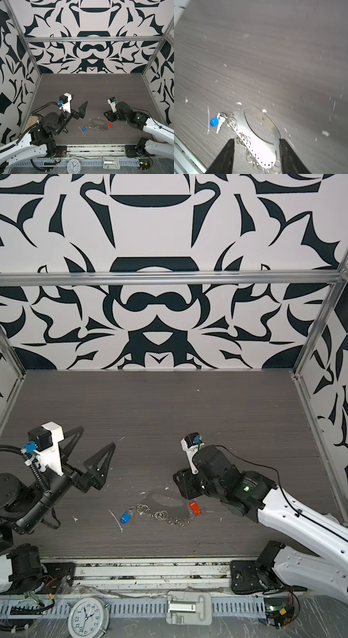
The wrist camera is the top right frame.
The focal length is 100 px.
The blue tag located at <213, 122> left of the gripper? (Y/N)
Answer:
Y.
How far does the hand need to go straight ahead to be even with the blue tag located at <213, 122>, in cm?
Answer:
Looks like 15.1 centimeters.
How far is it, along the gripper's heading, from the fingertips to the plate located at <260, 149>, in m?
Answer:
Still 0.082 meters.
